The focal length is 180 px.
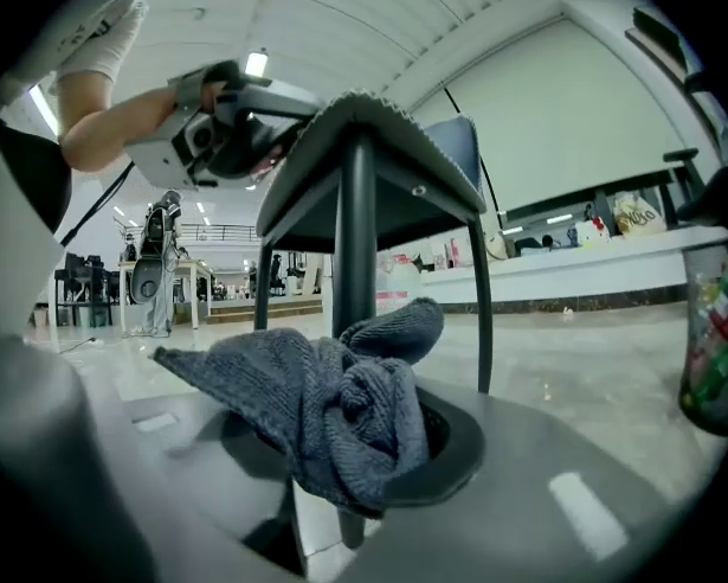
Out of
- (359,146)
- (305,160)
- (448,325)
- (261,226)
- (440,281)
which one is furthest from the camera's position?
(440,281)

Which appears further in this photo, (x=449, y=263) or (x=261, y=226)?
(x=449, y=263)

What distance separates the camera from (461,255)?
4.440ft

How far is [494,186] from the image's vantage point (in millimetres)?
1216

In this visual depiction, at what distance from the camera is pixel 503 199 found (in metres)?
1.18

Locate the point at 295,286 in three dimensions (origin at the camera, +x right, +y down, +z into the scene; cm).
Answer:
(-168.8, -12.5, 422.6)

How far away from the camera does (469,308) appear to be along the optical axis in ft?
4.44

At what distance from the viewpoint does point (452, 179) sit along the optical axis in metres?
0.18

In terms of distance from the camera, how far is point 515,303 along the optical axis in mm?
1044

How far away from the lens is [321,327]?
1606 mm

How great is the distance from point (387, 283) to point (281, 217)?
4.082 feet

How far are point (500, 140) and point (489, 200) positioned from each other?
578 mm

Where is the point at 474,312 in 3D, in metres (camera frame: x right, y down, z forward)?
(0.889, 0.172, 1.322)

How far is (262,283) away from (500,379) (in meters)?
0.63

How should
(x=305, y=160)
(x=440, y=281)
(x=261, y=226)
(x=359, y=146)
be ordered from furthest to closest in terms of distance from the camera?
(x=440, y=281) > (x=261, y=226) > (x=305, y=160) > (x=359, y=146)

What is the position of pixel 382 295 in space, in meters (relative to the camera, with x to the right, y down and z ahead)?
(0.159, 0.035, 1.502)

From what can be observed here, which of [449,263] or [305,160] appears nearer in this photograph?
[305,160]

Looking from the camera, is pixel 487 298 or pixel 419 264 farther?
pixel 419 264

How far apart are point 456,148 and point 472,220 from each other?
0.23 m

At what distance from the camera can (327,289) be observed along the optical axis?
2.27 metres

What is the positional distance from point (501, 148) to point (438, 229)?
1.67 metres

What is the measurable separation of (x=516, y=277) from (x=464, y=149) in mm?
1093

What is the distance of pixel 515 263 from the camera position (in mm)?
1015
